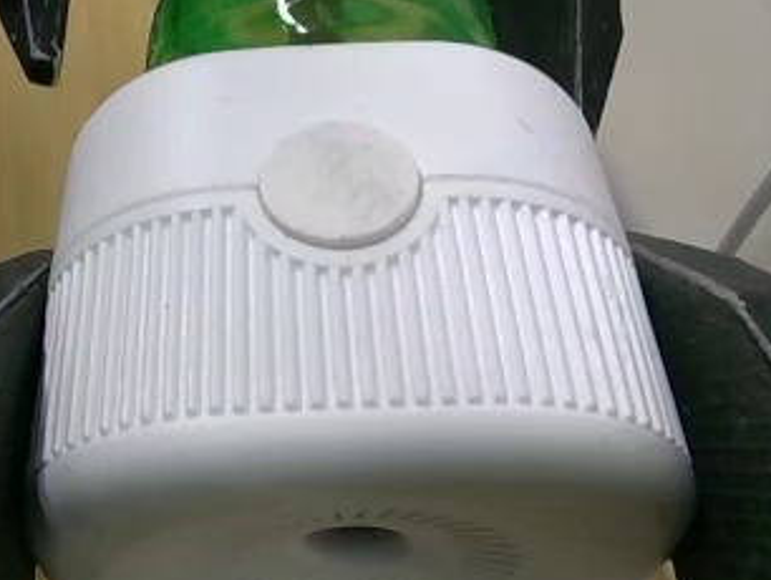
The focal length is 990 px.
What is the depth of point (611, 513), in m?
0.070
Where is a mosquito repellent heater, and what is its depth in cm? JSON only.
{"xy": [361, 419], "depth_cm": 6.5}
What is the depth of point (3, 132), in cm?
45.3
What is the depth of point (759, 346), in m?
0.070
